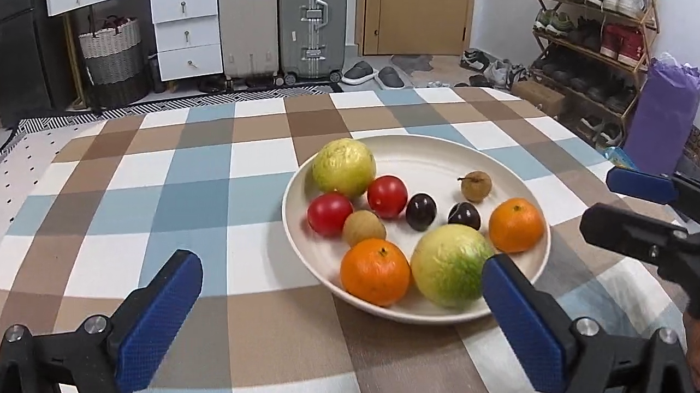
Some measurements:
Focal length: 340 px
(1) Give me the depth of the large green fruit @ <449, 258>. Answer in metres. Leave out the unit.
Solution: 0.186
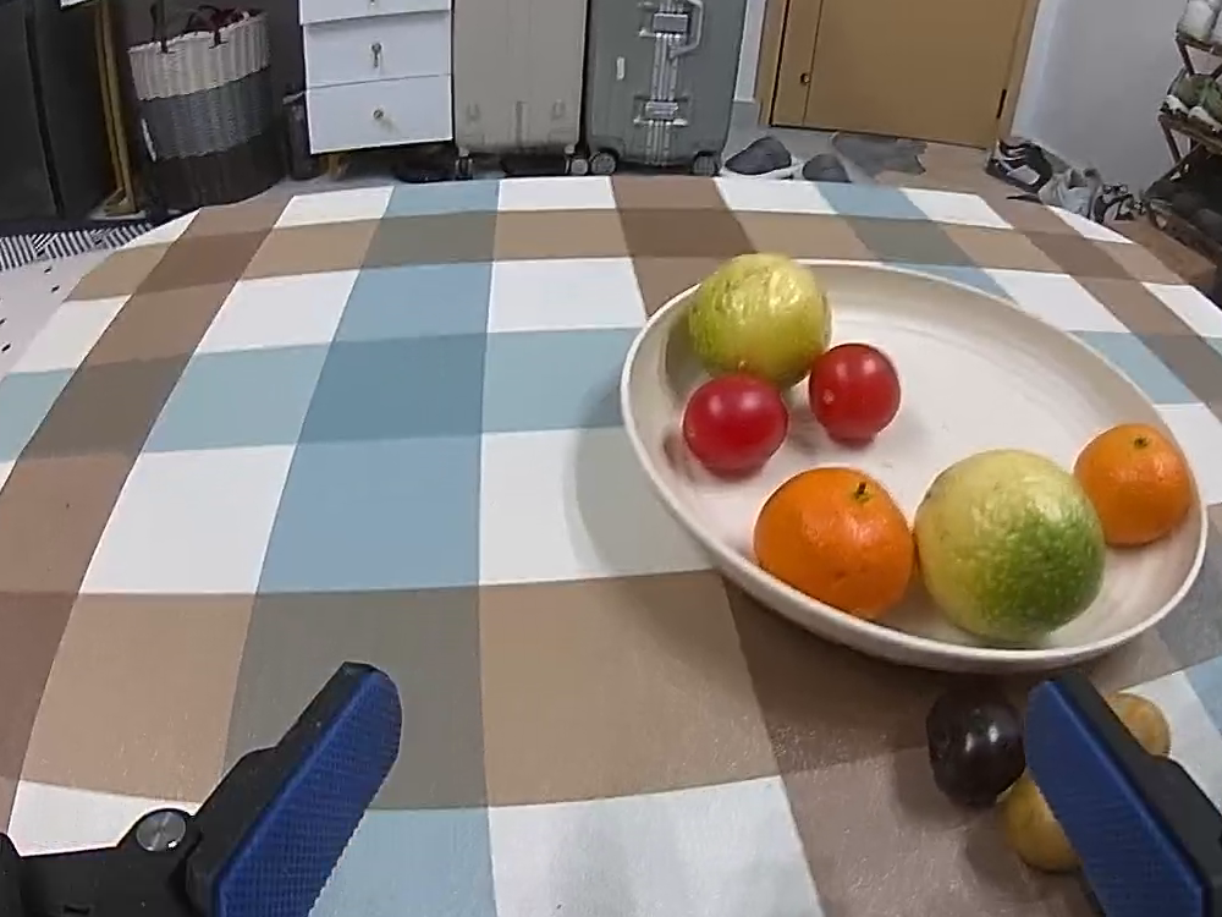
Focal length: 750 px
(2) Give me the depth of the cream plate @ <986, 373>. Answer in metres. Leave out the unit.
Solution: 0.314
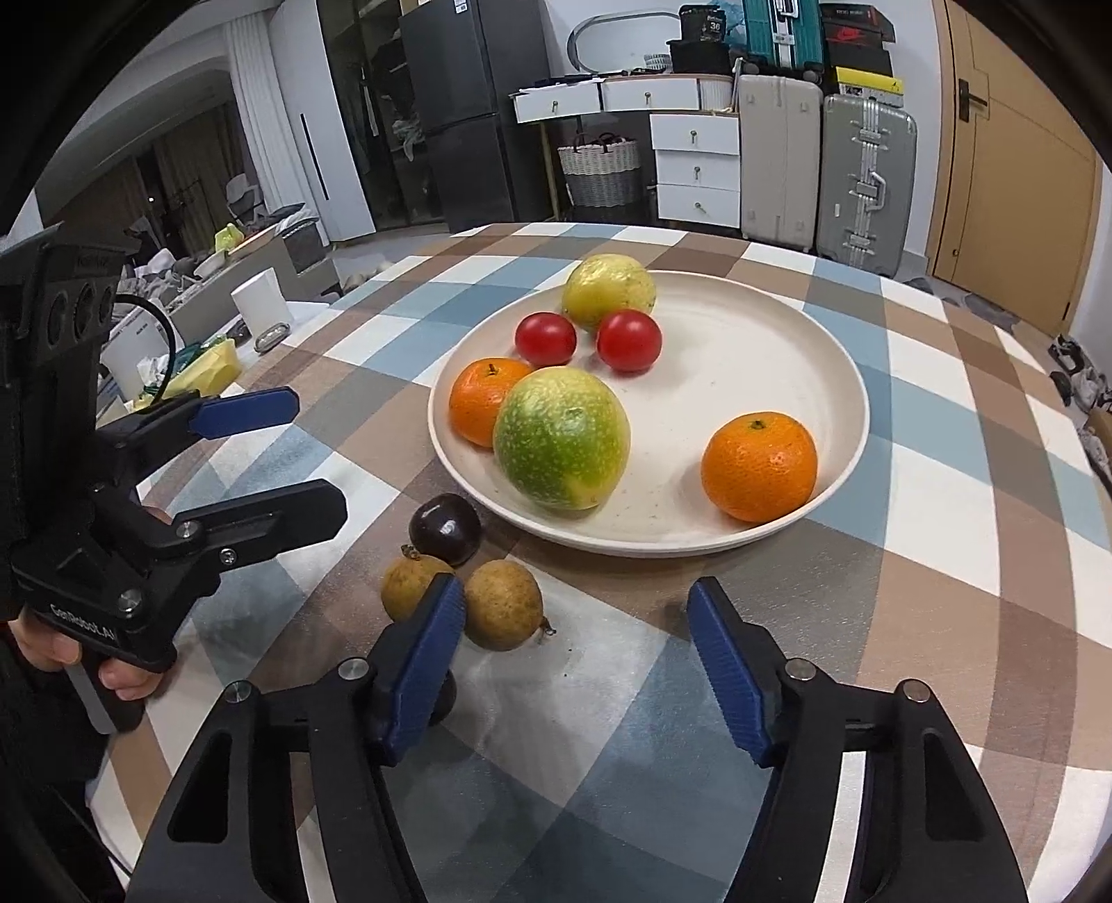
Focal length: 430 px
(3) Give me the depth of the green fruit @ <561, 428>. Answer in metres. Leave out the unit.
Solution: 0.140
